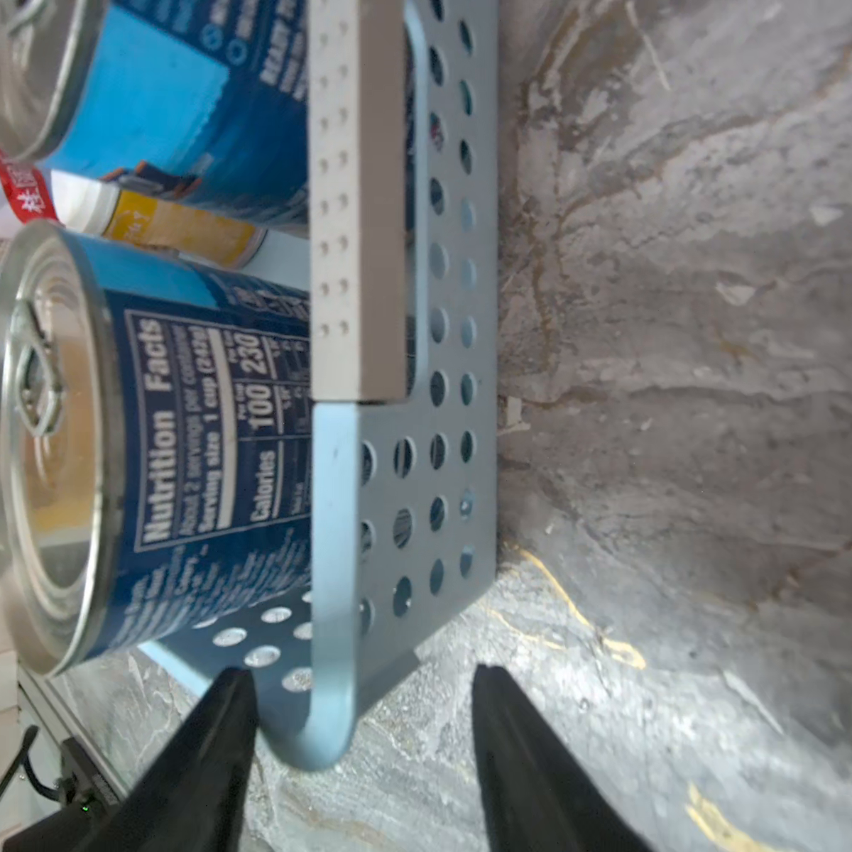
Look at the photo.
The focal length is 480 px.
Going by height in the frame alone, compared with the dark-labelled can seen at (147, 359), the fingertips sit lower.
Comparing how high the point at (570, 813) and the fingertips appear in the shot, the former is lower.
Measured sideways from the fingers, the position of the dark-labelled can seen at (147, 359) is 5 cm left.
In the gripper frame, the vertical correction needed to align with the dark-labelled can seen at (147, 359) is 6 cm up.
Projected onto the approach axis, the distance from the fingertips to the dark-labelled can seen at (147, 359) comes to 3 cm.
